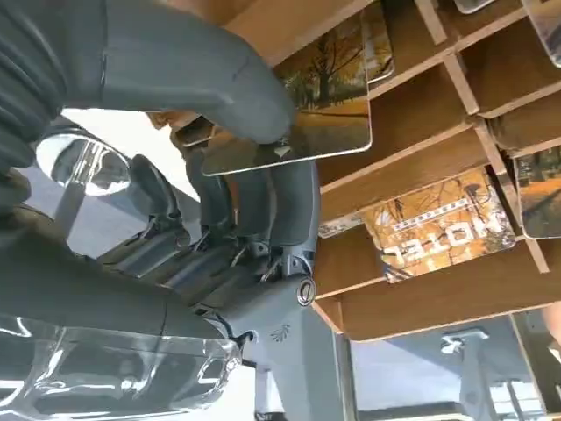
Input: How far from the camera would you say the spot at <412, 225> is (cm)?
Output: Roughly 16.1 centimetres.
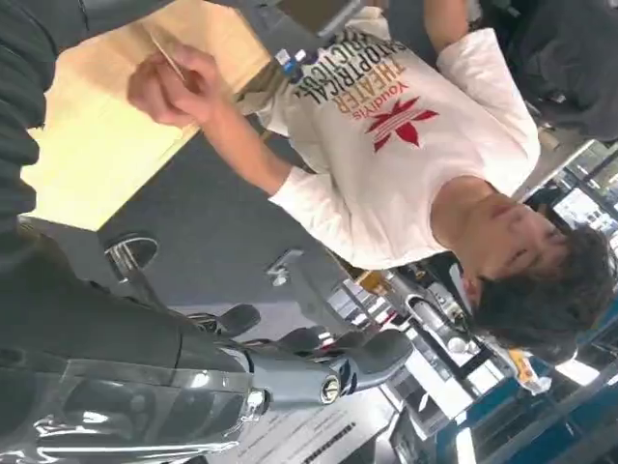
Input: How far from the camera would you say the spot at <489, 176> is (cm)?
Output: Roughly 76.2 centimetres.
